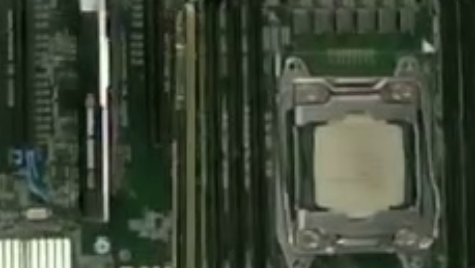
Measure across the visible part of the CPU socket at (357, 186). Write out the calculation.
True span ≈ 8.2 cm
Edges: (357, 77), (357, 252)
Span in the image = 252 − 77 = 175 px
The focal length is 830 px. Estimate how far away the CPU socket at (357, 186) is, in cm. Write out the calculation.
Depth = focal length × true span ÷ span in the image = 830 × 8.2 ÷ 175 = 38.9 cm
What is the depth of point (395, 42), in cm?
39.8
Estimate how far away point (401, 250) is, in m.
0.39
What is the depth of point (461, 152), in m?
0.40
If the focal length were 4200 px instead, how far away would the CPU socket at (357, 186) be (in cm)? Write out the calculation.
Depth = focal length × true span ÷ span in the image = 4200 × 8.2 ÷ 175 = 196.8 cm
